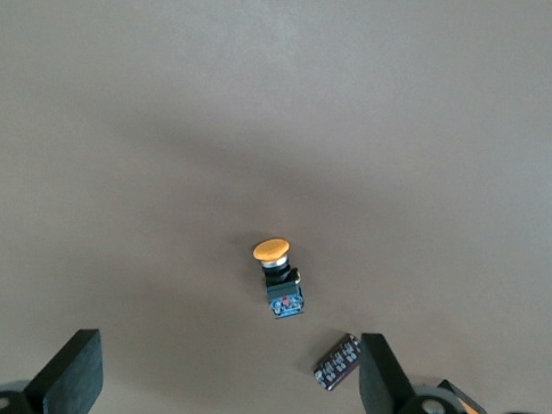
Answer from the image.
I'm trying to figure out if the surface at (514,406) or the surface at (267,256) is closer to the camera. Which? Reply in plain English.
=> The nearer one is the surface at (267,256).
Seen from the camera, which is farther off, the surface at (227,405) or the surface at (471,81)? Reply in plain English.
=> Looks like the surface at (227,405).
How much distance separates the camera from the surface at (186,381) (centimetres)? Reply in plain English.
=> Somewhere near 53.4 cm.
